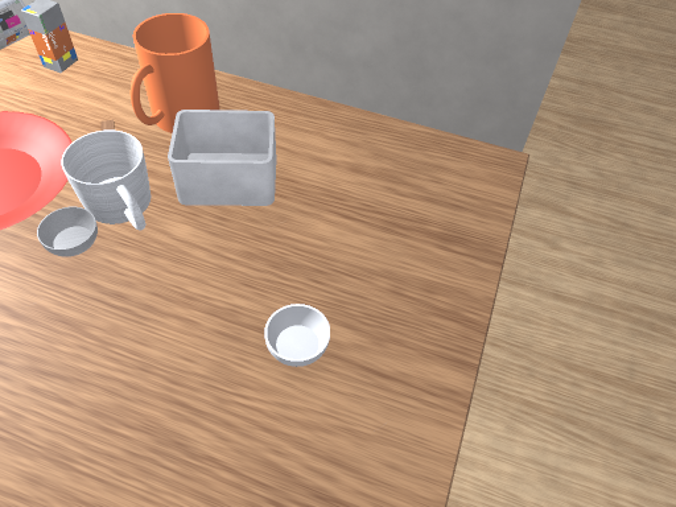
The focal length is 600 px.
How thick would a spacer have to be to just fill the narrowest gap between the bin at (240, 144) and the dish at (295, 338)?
6 inches

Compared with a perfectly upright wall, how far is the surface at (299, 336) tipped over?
90°

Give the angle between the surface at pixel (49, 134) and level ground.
30°

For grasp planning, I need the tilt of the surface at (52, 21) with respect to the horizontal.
90°

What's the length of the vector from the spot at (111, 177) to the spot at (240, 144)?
6 inches

